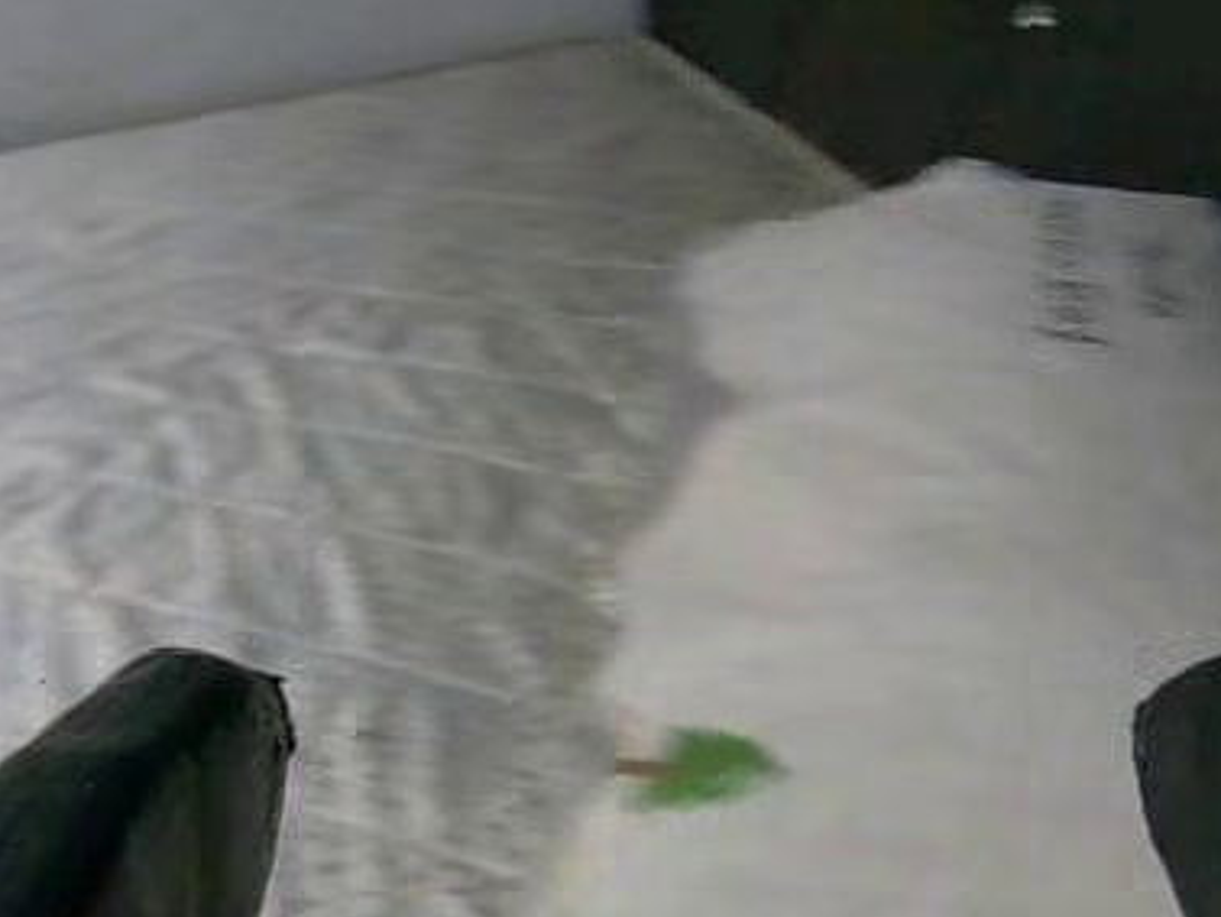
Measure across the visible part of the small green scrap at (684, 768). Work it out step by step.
True size: about 4.3 cm
Opposite edges: (637, 777), (768, 755)
Size in the image = sqrt((768 - 637)^2 + (777 - 755)^2) = 133 px
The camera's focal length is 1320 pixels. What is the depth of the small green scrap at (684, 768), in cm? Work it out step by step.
Depth = focal length * true size / size in the image = 1320 * 4.3 / 133 = 42.7 cm
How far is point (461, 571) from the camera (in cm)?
72.2
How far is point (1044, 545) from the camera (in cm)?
44.7
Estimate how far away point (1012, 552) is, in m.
0.45
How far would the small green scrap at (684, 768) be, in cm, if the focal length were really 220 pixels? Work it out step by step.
Depth = focal length * true size / size in the image = 220 * 4.3 / 133 = 7.1 cm
